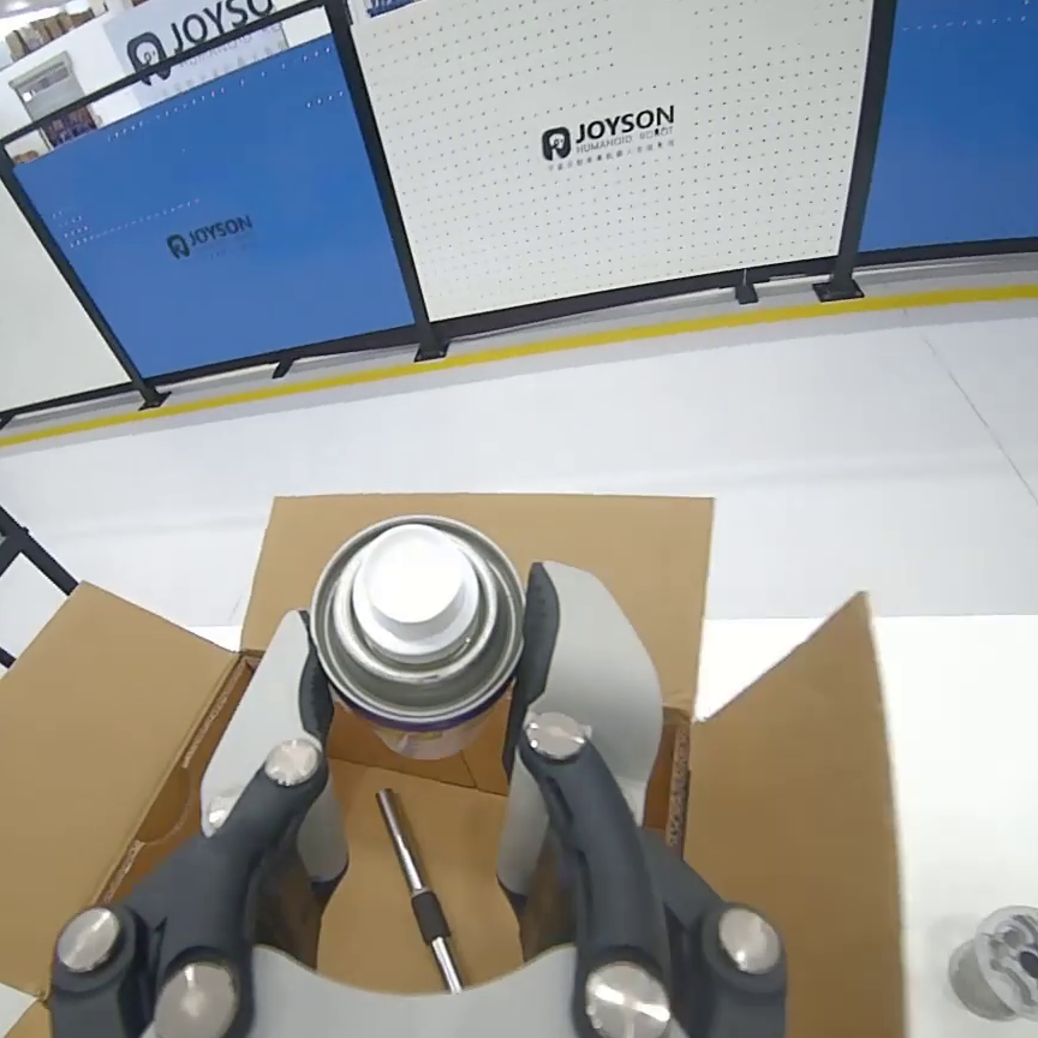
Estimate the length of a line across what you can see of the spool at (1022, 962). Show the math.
Real size ≈ 5.4 cm
Edge pixels: (1020, 1017), (1026, 907)
Apparent size = √((1026 − 1020)² + (1017 − 907)²) = 110 px
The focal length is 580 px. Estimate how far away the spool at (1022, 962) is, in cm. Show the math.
Depth = focal length × real size ÷ apparent size = 580 × 5.4 ÷ 110 = 28.5 cm
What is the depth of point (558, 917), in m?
0.076
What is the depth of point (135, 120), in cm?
194.4
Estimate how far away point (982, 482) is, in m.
1.300
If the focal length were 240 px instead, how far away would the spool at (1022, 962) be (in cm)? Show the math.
Depth = focal length × real size ÷ apparent size = 240 × 5.4 ÷ 110 = 11.8 cm
